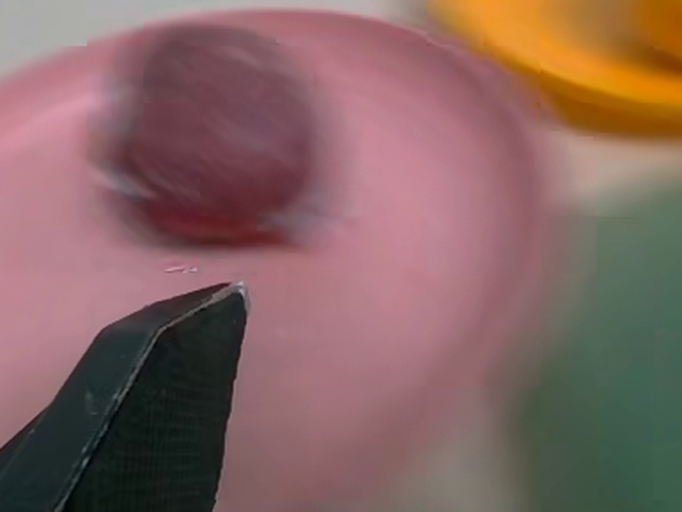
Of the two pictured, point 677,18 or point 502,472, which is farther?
point 677,18

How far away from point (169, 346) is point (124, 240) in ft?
0.454

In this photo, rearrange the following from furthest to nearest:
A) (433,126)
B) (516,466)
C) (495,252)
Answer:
1. (433,126)
2. (495,252)
3. (516,466)

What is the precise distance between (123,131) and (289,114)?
47 mm

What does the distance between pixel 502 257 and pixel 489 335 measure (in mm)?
26

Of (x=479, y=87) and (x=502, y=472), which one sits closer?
(x=502, y=472)

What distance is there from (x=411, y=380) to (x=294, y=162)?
0.246ft

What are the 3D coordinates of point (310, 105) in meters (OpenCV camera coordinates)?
(-0.009, -0.046, 0.214)

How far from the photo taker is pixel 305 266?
193 millimetres

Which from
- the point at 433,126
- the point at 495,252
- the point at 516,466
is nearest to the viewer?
the point at 516,466

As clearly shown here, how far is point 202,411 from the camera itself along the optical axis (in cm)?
8.7

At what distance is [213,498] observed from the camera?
9.0 centimetres

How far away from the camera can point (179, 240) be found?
20.7 centimetres

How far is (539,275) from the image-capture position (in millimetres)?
166

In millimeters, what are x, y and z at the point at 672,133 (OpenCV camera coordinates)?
(106, -39, 212)

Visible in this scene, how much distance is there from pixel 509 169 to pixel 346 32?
0.086 m

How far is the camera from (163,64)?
20.3 cm

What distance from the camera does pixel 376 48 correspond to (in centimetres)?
24.2

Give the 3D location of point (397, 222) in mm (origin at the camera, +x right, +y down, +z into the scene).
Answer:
(16, -10, 198)

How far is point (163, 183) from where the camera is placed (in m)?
0.199

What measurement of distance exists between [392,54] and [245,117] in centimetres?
6.8

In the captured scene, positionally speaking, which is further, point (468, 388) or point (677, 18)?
point (677, 18)

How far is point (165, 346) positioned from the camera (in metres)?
0.078
